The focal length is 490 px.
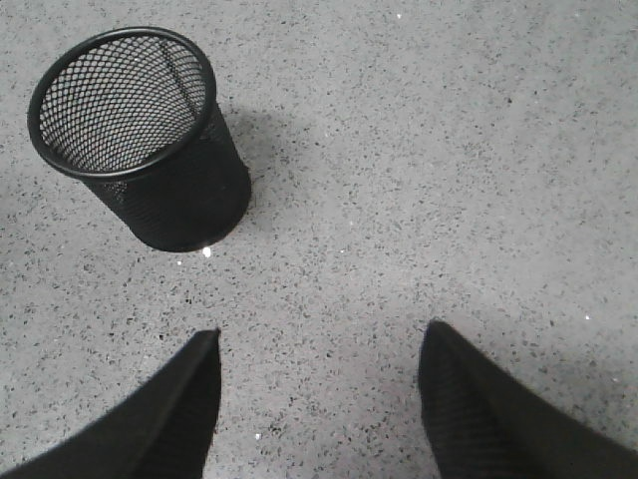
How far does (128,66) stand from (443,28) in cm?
22.5

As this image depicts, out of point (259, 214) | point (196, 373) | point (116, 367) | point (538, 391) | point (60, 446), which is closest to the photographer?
point (60, 446)

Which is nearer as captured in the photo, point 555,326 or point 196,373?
point 196,373

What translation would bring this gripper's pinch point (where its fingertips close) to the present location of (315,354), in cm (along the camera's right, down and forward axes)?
(-0.5, 3.8, 15.4)

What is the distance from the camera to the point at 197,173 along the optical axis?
243mm

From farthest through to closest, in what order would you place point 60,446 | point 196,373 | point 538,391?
point 538,391 → point 196,373 → point 60,446

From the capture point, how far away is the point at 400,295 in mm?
281

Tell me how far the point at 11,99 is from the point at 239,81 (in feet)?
0.562

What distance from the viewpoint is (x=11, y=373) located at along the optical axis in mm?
280

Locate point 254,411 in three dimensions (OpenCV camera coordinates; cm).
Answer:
(-3.6, 9.7, 26.2)

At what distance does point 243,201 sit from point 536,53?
0.229 meters

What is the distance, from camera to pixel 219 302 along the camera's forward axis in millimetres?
288

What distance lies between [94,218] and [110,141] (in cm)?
5.5

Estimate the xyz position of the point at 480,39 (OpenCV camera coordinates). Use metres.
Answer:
(0.114, -0.137, 0.355)

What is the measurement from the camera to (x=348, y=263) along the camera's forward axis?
0.958 feet

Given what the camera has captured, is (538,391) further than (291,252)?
No

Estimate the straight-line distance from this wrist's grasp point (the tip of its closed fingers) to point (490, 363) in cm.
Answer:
4.0

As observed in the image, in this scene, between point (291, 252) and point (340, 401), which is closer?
point (340, 401)

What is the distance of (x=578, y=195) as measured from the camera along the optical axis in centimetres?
29.9

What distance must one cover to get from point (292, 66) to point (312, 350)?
20.6 centimetres

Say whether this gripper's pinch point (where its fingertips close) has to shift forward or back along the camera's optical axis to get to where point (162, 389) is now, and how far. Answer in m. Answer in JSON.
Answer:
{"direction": "back", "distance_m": 0.032}

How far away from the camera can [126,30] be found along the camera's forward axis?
249mm

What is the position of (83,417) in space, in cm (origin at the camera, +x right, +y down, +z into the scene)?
(-13.0, 10.2, 26.7)

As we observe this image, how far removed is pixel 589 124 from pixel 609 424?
18.3 cm

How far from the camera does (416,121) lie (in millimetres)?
330

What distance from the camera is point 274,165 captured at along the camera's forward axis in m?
0.324

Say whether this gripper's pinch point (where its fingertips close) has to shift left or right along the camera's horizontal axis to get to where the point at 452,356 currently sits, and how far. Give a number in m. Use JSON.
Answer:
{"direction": "right", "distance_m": 0.024}
